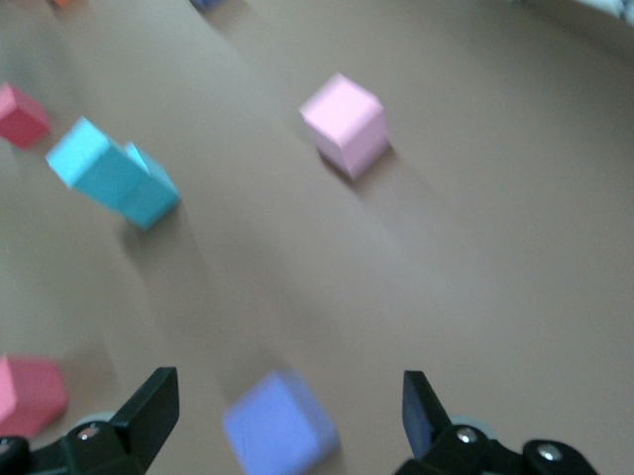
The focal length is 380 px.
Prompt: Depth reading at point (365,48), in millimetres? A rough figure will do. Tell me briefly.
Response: About 495 millimeters.

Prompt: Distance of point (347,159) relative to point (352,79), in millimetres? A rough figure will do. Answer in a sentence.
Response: They're about 143 millimeters apart.

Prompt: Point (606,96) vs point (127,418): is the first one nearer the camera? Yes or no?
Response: no

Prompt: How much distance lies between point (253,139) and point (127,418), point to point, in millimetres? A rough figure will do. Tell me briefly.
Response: Looks like 423 millimeters.

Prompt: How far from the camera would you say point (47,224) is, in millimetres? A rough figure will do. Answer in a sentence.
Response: It's roughly 551 millimeters from the lens.

